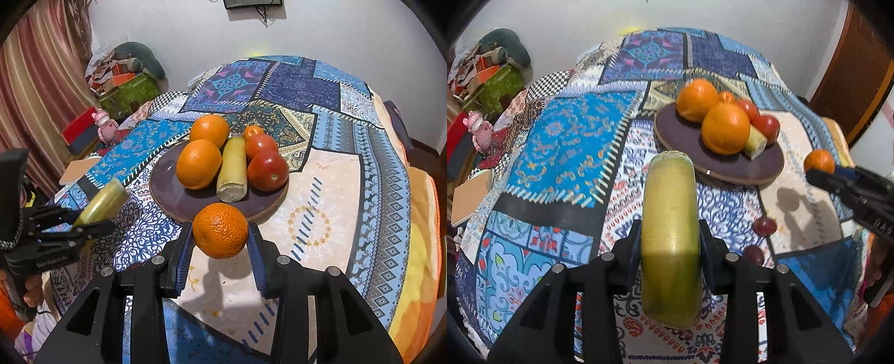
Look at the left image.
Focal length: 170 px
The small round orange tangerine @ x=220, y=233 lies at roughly 9.6 cm from the camera.
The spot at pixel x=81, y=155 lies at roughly 76.7 cm from the camera.
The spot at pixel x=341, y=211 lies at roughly 16.8 cm from the camera.
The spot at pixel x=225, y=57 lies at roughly 108.5 cm from the camera.
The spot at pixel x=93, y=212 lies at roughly 16.0 cm from the camera.
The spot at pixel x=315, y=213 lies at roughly 18.1 cm from the camera.
